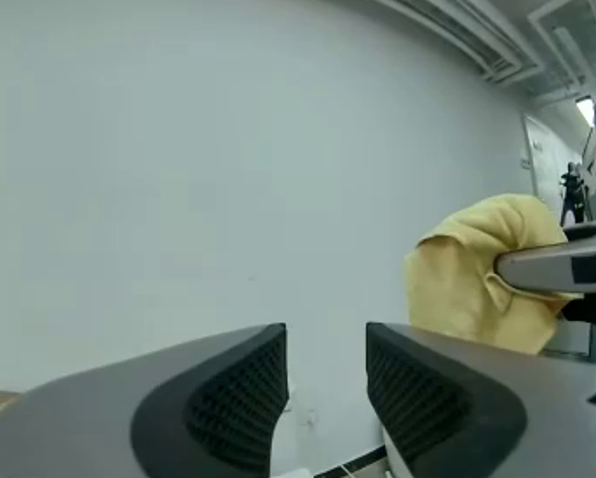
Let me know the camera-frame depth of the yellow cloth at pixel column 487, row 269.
16.9 centimetres or so.
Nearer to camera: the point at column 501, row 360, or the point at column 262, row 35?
The point at column 501, row 360 is closer to the camera.
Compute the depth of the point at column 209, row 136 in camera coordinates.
I'd estimate 94.5 centimetres.
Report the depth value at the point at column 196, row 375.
Roughly 7.7 centimetres.
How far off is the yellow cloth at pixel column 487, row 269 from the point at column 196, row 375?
My estimate is 19.4 centimetres.
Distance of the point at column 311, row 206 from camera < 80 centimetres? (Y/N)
N
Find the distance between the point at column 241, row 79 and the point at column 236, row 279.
Just about 82.1 centimetres.
